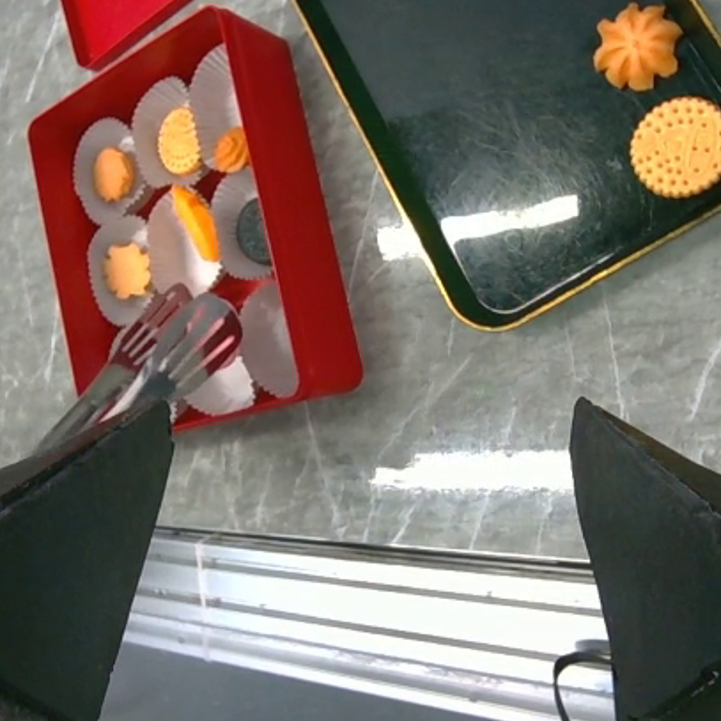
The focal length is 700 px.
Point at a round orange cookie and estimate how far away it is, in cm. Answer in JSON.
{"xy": [682, 151], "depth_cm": 33.8}
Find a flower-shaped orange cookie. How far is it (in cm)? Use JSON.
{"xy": [635, 54], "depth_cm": 34.7}
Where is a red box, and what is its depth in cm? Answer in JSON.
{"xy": [296, 222], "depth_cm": 42.6}
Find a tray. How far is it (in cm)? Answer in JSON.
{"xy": [450, 18], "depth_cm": 40.7}
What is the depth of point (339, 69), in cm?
43.2
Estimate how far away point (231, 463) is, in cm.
50.7
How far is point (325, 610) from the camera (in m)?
0.470
